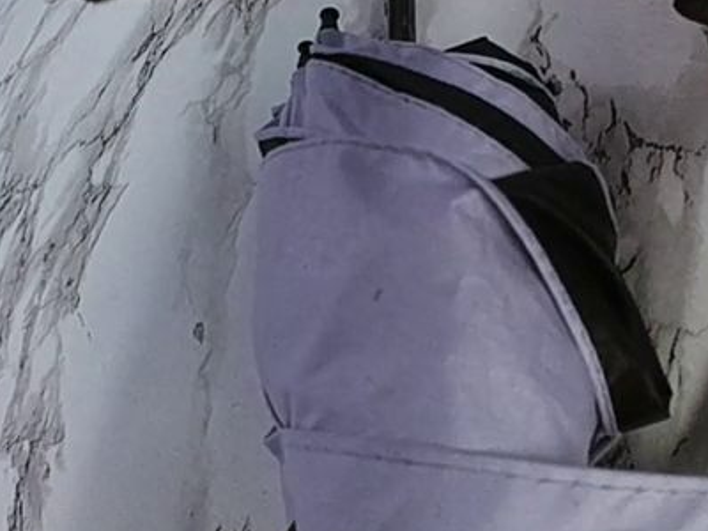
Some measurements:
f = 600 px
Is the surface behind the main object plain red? No, it is whitish with dark, marble-like veins.
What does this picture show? A folded light purple umbrella with a black inner side lies on a white surface with dark, marble-like veins.
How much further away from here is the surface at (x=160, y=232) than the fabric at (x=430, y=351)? 11.2 centimetres
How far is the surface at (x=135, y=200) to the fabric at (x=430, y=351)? 15.1 centimetres
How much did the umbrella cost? Can't tell from the photo.
